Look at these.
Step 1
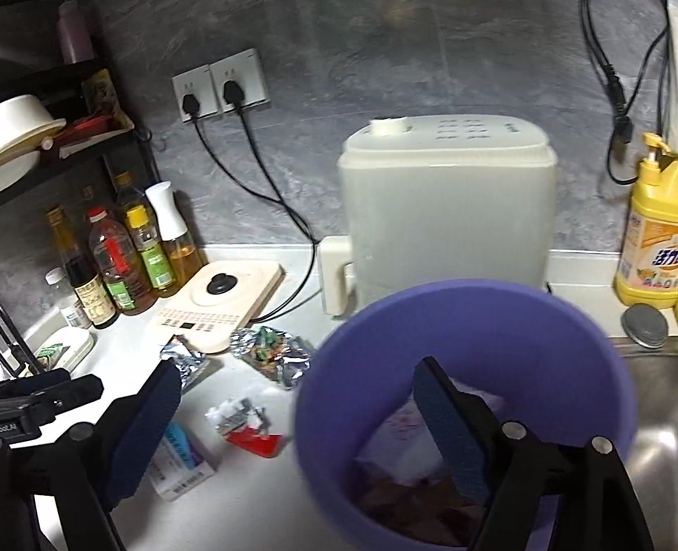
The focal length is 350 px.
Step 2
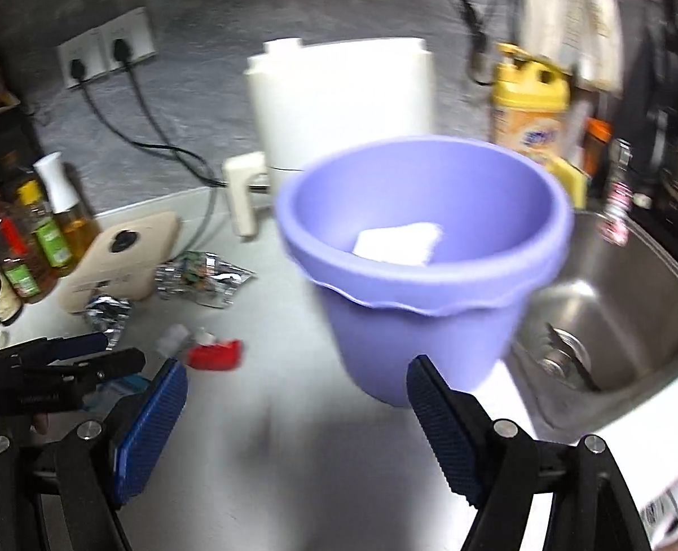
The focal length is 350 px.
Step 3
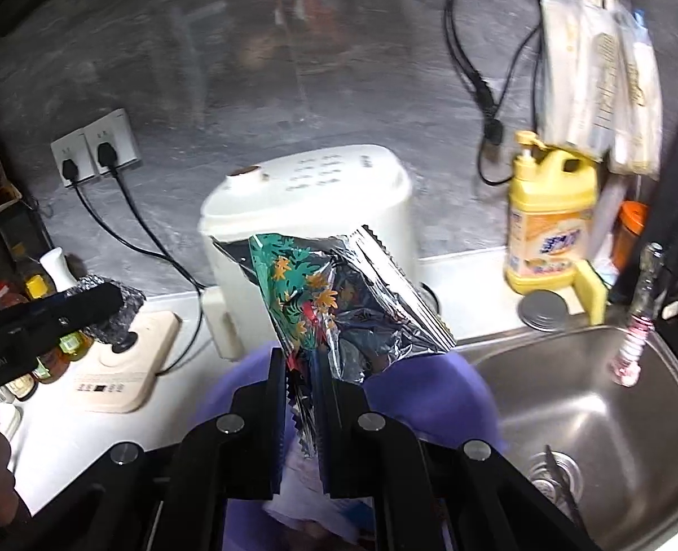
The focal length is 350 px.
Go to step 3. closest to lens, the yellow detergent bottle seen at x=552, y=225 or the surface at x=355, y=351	The surface at x=355, y=351
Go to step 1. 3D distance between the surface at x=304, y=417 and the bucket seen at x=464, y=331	0.14 metres
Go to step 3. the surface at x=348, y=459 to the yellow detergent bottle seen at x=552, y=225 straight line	0.48 metres
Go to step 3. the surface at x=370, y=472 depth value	0.06 metres
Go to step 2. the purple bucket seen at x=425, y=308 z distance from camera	0.16 metres
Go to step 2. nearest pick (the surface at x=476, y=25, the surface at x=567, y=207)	The surface at x=567, y=207
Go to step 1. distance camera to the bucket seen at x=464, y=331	0.25 metres
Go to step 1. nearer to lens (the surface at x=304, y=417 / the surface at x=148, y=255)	The surface at x=304, y=417
